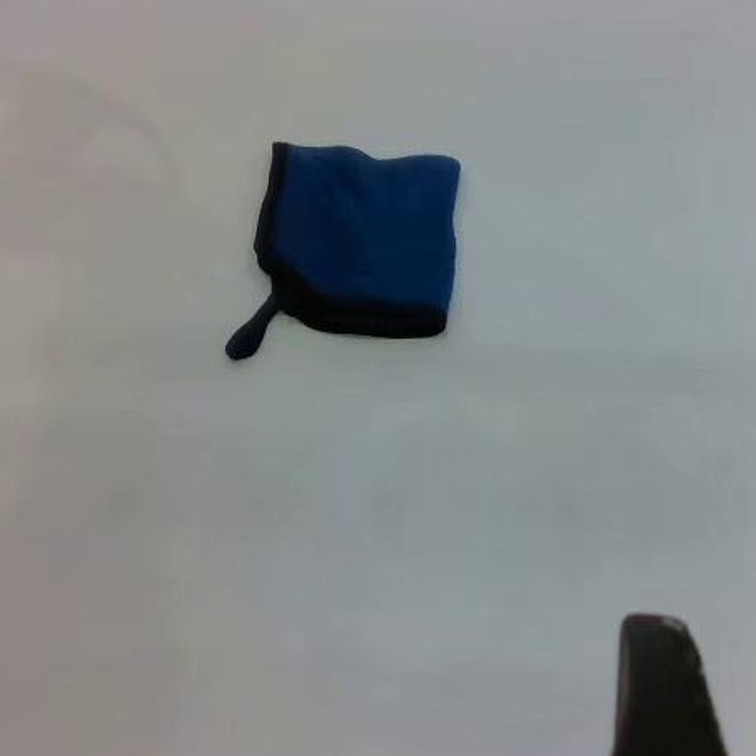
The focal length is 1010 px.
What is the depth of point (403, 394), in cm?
52.4
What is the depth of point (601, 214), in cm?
58.2
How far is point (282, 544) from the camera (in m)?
0.485
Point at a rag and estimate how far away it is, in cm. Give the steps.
Pixel: (361, 242)
Edge pixels: (256, 250), (454, 266)
Size in pixels = sqrt((454 - 256)^2 + (266 - 250)^2) = 199 px
Physical size: about 10.9 cm
Depth = focal length * physical size / size in pixels = 1010 * 10.9 / 199 = 55.3 cm
